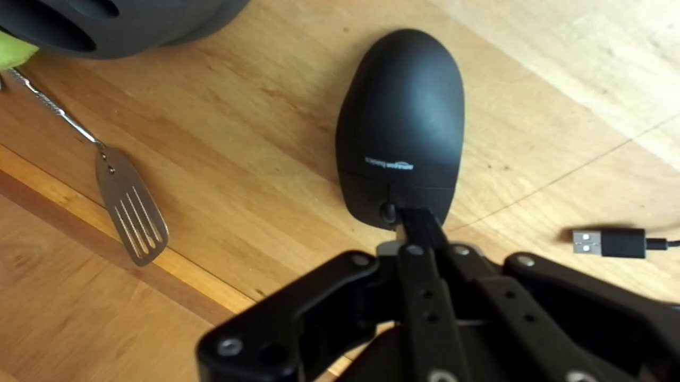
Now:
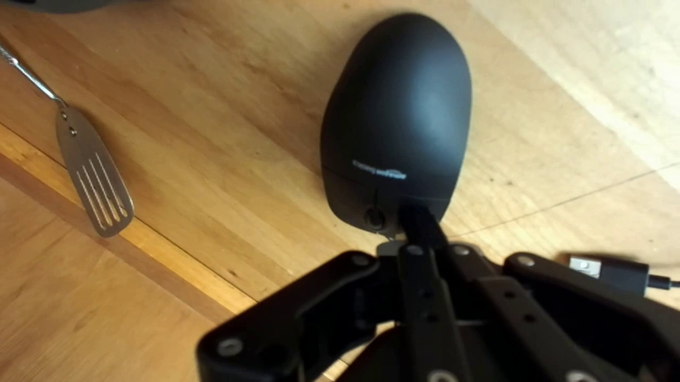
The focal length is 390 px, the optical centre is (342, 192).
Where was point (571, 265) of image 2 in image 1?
[574, 241]
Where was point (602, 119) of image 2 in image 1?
[576, 99]
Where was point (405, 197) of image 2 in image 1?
[414, 188]
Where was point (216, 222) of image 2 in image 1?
[243, 241]
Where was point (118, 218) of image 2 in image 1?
[153, 245]
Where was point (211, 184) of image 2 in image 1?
[237, 205]
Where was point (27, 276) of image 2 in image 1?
[72, 309]
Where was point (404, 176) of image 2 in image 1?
[411, 167]
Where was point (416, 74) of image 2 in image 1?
[410, 76]
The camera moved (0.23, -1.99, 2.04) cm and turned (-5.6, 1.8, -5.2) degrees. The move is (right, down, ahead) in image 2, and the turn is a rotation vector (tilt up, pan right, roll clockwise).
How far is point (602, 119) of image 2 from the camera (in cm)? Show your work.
In image 1: (576, 99)
Lens distortion: small
Without the rotation = (576, 99) rotated by (5.6, -1.8, 5.2) degrees = (575, 81)
Parallax in y = 81 - 119 = -38 px
Pixels from centre = 81 - 192 = -111 px
Depth = (focal length * move down - pixels from centre * move ahead) / parallax = (390 * (-1.99) - (-111) * 2.04) / (-38) = (-776.1 - (-226.44)) / (-38) = -549.66 / (-38) = 14.5 cm
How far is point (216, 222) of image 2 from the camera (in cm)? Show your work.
In image 1: (243, 241)
Lens distortion: small
Without the rotation = (243, 241) rotated by (5.6, -1.8, 5.2) degrees = (228, 193)
Parallax in y = 193 - 222 = -29 px
Pixels from centre = 193 - 192 = 1 px
Depth = (focal length * move down - pixels from centre * move ahead) / parallax = (390 * (-1.99) - 1 * 2.04) / (-29) = (-776.1 - 2.04) / (-29) = -778.14 / (-29) = 26.8 cm
